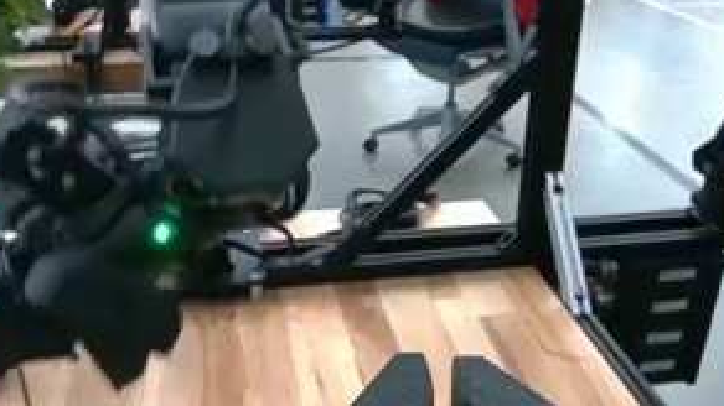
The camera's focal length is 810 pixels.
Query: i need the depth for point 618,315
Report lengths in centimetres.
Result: 98.6 cm
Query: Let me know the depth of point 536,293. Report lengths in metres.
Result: 0.877 m
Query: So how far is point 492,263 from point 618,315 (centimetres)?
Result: 18.7 cm
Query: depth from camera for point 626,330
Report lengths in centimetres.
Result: 99.6 cm
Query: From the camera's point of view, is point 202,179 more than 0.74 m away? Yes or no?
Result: No
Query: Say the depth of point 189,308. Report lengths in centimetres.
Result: 83.4 cm
